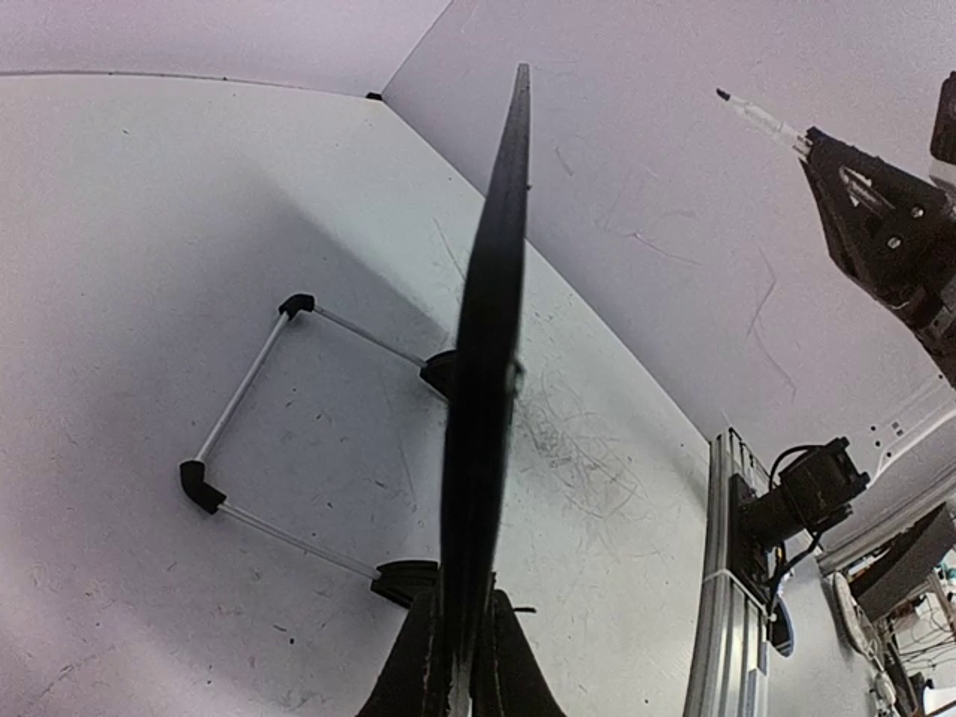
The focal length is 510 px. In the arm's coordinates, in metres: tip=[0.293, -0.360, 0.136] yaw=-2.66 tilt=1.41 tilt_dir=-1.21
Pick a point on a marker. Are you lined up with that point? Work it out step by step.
Marker: at (774, 127)
Where the gripper would land if lowered straight down: (261, 696)
Offset right in the picture ≈ 0.076 m
Offset up in the picture ≈ 0.173 m
Picture right, in the arm's axes = (cos(yaw), sin(yaw)) = (cos(-2.66), sin(-2.66)) = (-0.886, -0.463)
Picture up, in the arm's axes = (-sin(yaw), cos(yaw)) = (0.463, -0.886)
Move = offset right × picture right + offset up × picture up = 0.076 × (-0.886, -0.463) + 0.173 × (0.463, -0.886) = (0.013, -0.188) m
Target = tip + move = (0.293, -0.360) + (0.013, -0.188) = (0.306, -0.548) m
Length of the move = √(0.013² + (-0.188)²) = 0.188 m
Lined up (within 0.02 m)? 0.188 ≥ 0.02, so no
